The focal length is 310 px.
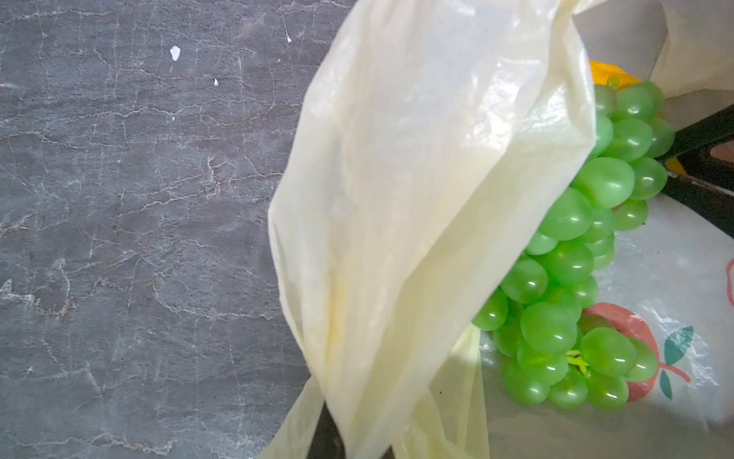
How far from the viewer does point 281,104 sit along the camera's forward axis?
18.6 cm

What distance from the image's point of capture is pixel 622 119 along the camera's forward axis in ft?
0.464

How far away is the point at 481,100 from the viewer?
0.064 metres

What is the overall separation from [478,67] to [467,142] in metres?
0.014

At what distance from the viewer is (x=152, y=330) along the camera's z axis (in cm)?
14.9

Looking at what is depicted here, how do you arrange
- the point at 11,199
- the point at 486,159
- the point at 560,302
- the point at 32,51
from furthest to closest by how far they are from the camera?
the point at 32,51, the point at 11,199, the point at 560,302, the point at 486,159

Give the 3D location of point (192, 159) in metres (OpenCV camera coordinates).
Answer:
(-0.099, -0.037, 0.173)

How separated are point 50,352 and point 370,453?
170mm

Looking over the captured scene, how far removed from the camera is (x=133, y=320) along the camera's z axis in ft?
0.490

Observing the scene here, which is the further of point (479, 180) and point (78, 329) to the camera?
point (78, 329)

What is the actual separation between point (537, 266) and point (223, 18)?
22.8cm

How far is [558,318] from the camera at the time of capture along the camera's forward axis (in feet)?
0.420

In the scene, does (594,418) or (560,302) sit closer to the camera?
(560,302)

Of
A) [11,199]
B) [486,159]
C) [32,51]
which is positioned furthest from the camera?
[32,51]

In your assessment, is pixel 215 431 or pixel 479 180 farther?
pixel 215 431

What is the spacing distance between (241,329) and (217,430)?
4.2 centimetres

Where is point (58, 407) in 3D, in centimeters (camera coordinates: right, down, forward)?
(-14.1, 7.6, 13.8)

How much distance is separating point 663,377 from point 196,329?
233 mm

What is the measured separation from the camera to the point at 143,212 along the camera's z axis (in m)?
0.163

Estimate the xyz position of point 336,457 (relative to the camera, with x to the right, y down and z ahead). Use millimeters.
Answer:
(-6, 44, 65)

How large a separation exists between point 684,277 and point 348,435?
209mm

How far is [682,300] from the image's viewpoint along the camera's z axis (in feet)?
0.581

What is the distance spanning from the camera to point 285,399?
0.484 ft
